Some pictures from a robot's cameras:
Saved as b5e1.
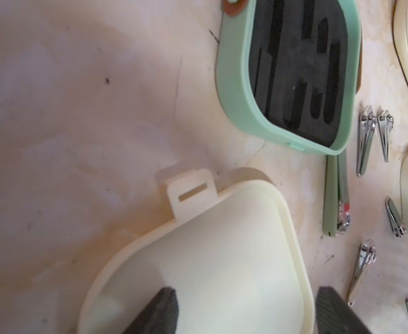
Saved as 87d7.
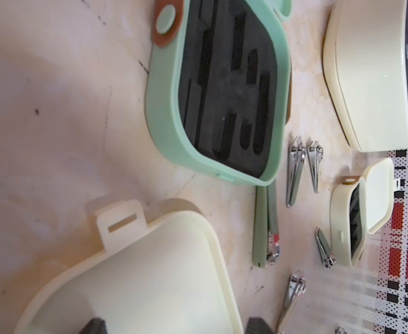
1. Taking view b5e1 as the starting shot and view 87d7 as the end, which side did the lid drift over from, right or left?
Right.
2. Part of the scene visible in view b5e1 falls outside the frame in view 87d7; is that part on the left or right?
Left.
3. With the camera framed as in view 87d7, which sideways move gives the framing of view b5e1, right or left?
Left.
